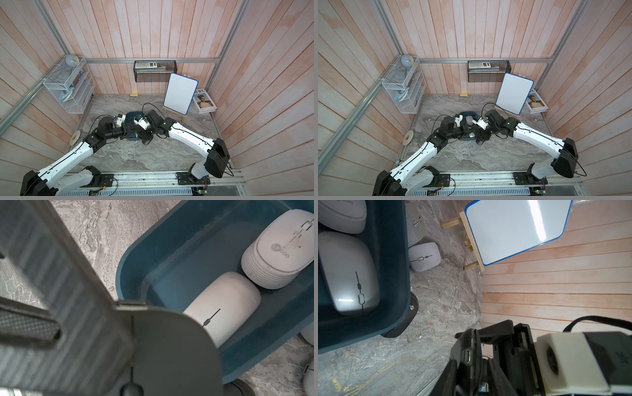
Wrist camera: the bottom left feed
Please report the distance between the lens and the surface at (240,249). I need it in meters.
0.29
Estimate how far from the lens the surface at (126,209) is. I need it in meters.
0.33
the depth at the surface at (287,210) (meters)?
0.29
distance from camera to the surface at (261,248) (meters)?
0.25
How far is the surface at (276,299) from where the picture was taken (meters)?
0.27
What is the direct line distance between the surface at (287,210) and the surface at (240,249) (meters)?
0.07
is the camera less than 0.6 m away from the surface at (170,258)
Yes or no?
yes
